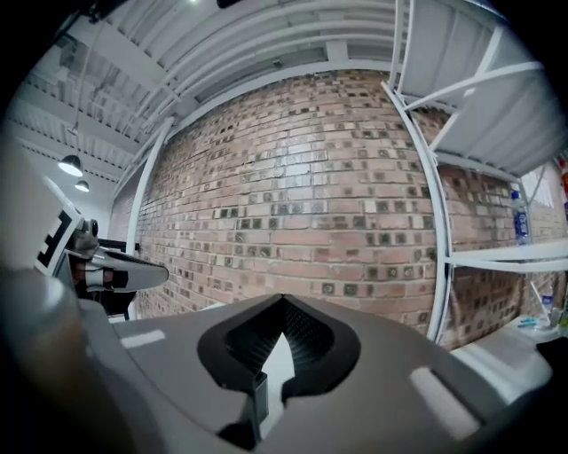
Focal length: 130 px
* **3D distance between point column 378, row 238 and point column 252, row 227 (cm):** 51
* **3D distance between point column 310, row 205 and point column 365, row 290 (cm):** 38
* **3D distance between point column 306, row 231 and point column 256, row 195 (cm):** 30
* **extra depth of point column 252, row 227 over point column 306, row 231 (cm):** 8
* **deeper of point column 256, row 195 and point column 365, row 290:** point column 256, row 195
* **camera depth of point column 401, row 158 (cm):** 44
